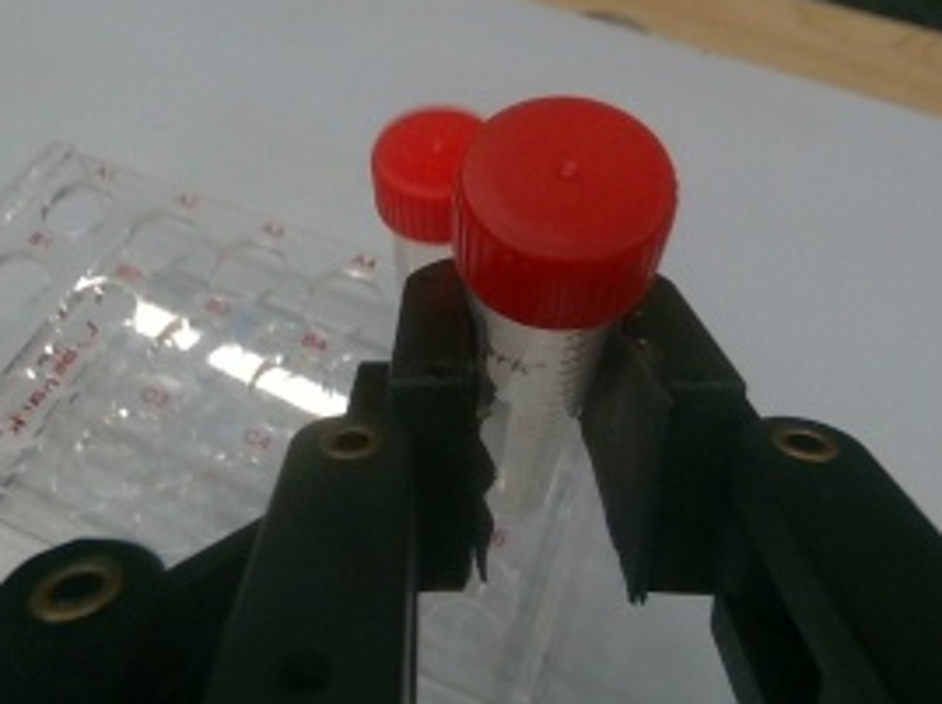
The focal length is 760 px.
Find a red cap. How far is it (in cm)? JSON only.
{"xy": [565, 197], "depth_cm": 7.1}
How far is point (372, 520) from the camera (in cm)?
6.1
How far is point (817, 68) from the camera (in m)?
0.36
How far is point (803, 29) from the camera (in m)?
0.38
